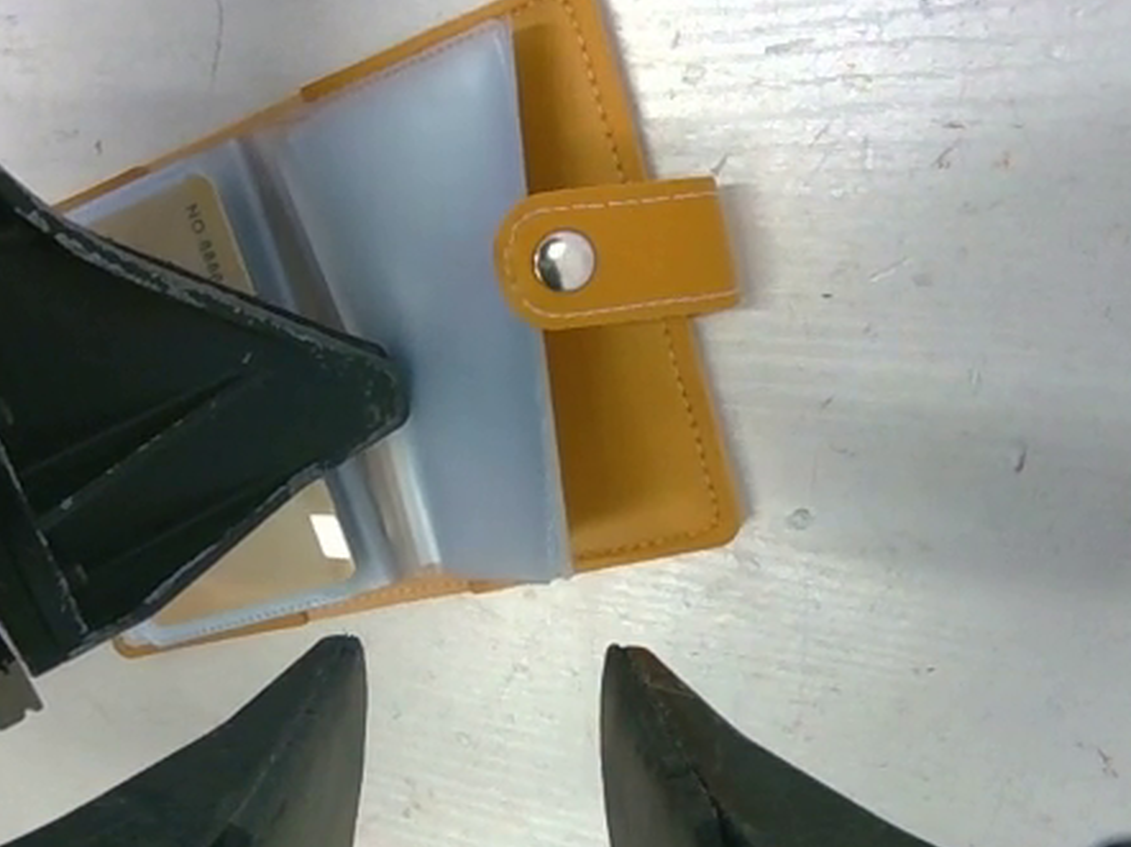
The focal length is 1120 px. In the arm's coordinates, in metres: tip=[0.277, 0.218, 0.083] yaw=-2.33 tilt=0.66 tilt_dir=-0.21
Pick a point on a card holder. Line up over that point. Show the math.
Card holder: pixel (451, 154)
Spot straight below the gripper: (626, 506)
Offset right in the picture ~ -0.032 m
Offset up in the picture ~ 0.065 m
Picture right, in the arm's axes = (cos(yaw), sin(yaw)) = (cos(-2.33), sin(-2.33)) = (-0.688, -0.725)
Picture up, in the arm's axes = (-sin(yaw), cos(yaw)) = (0.725, -0.688)
Move = offset right * picture right + offset up * picture up = -0.032 * (-0.688, -0.725) + 0.065 * (0.725, -0.688) = (0.069, -0.022) m
Goal = tip + move = (0.277, 0.218) + (0.069, -0.022) = (0.346, 0.196) m
Distance to move = sqrt(0.069**2 + (-0.022)**2) = 0.072 m
Lined up already (within 0.02 m)? 0.072 >= 0.02, so no
